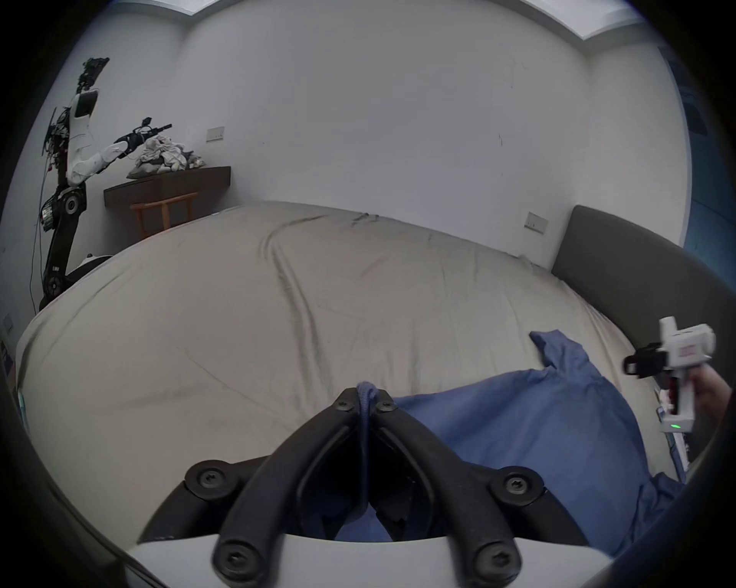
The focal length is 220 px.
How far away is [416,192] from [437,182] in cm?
13.2

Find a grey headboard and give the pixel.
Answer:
(621,263)

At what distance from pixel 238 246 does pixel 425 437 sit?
2.125ft

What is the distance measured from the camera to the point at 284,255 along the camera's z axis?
54.0 centimetres

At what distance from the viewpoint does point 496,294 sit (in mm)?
575

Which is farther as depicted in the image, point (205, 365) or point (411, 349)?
point (411, 349)

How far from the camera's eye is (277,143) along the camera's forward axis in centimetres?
102.1

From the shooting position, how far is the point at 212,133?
3.185 feet

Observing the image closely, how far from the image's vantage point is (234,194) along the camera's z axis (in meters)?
1.199

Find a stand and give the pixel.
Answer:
(61, 244)

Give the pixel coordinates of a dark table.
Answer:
[168,187]

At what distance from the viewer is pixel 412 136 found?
3.108 feet

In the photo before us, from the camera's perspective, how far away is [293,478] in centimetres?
4.4

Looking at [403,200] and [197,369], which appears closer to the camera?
[197,369]

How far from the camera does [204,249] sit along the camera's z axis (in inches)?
19.87

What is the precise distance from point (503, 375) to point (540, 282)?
834 millimetres

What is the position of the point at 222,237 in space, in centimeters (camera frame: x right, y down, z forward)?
(-47.3, -18.8, 59.3)

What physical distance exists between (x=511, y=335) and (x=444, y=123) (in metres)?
1.119

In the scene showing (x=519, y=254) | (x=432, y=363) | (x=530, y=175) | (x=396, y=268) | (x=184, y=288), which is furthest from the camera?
(x=519, y=254)

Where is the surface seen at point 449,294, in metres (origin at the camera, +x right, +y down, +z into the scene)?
(0.200, 0.000, 0.514)
